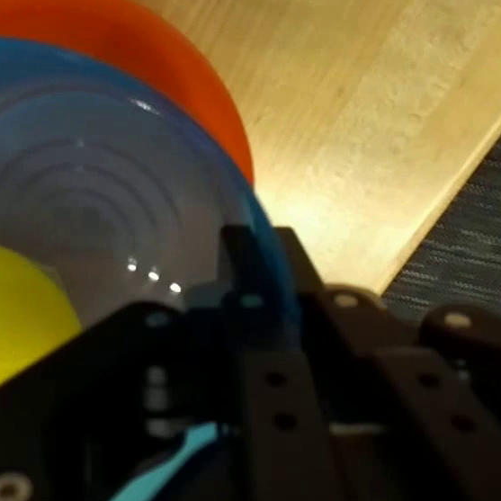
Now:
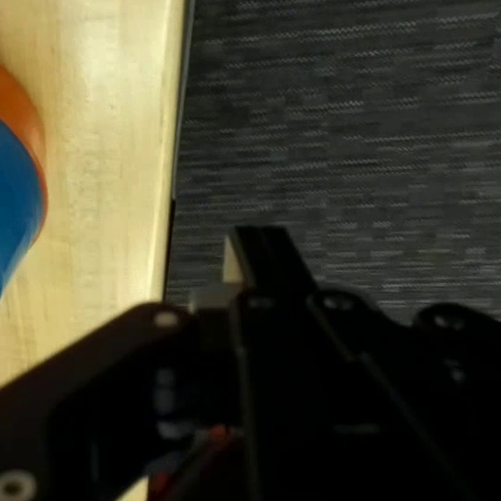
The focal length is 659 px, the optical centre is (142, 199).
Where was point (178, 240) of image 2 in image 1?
hidden
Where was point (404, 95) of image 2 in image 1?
hidden
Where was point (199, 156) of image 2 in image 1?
hidden
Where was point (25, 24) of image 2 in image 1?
[329, 42]
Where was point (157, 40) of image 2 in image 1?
[487, 123]
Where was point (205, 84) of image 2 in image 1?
hidden
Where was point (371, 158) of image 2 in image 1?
hidden
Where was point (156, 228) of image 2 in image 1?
hidden
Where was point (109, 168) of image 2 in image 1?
hidden
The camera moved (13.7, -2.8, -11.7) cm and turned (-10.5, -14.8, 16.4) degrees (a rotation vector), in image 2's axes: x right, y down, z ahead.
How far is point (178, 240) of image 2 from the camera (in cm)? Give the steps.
Same point in image 1: hidden, so can't triangulate
Depth by eye: about 178.2 cm
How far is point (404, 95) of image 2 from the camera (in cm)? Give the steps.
Same point in image 1: hidden, so can't triangulate
Depth by eye: about 141.3 cm
